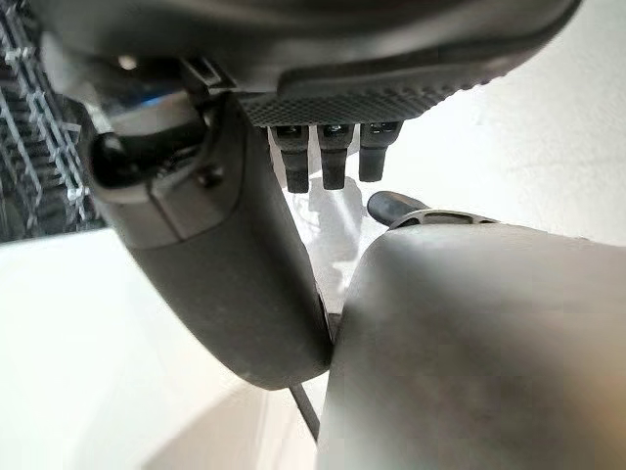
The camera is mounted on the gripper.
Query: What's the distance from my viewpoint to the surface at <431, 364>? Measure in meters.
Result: Estimated at 0.05 meters.
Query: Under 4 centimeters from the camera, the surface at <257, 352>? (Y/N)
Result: N
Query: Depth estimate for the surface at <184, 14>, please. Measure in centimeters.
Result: It's 4 centimeters away.
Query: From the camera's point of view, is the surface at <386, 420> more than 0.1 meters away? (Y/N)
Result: N
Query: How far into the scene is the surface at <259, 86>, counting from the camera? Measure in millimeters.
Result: About 54 millimeters from the camera.
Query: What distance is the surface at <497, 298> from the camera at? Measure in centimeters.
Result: Looks like 6 centimeters.
